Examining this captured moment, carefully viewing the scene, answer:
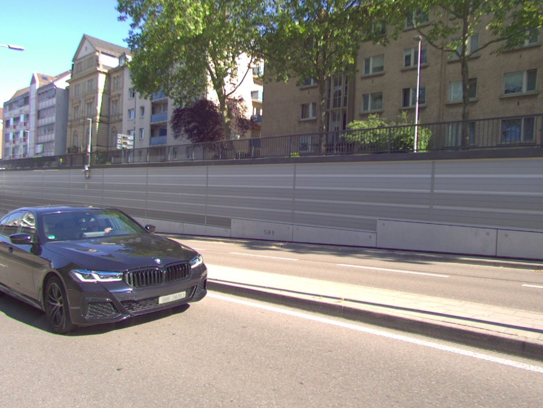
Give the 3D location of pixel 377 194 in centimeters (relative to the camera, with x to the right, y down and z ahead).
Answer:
(389, -35, 1483)

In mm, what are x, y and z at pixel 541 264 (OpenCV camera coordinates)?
(7315, 1595, 10904)

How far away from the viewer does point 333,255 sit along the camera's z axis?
1465 centimetres

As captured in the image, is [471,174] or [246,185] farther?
[246,185]

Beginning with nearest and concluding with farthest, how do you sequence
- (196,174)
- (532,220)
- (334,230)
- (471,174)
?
1. (532,220)
2. (471,174)
3. (334,230)
4. (196,174)

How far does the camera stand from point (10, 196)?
44.5 m

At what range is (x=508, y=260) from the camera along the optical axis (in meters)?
11.7

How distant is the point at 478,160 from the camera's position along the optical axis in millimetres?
12476

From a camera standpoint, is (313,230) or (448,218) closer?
(448,218)

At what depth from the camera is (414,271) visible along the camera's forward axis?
1004cm

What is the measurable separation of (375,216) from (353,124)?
59.5ft

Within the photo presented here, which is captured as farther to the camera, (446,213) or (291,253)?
(291,253)

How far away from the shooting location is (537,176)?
450 inches

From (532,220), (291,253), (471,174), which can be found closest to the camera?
(532,220)

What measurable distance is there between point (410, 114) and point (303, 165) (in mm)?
14888

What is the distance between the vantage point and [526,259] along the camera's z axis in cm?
1162

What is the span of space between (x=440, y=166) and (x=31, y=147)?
8172 cm

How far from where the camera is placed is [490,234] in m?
12.2

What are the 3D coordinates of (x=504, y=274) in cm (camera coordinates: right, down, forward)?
(565, 166, 977)

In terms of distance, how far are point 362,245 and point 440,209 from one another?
3.14 meters

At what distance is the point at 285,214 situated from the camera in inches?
703

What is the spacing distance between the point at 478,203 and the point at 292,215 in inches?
295

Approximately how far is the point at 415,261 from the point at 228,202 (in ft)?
33.6
